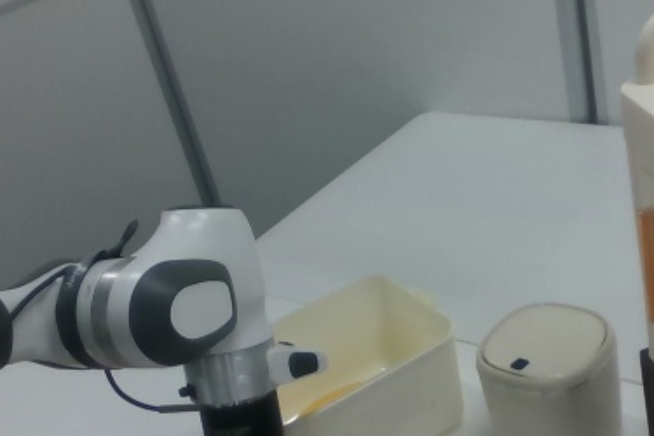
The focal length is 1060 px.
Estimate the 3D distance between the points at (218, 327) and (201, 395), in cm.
9.1
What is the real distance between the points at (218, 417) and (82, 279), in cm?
17.7
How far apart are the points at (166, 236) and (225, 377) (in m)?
0.138
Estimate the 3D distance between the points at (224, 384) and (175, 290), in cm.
12.4
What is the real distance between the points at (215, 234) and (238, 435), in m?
0.186
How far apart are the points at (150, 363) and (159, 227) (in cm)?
12.6
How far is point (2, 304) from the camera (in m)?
0.874
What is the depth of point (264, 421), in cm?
97.8
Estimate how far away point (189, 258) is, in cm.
90.1
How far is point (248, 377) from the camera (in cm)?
95.8
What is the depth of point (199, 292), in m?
0.885
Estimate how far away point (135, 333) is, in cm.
85.7
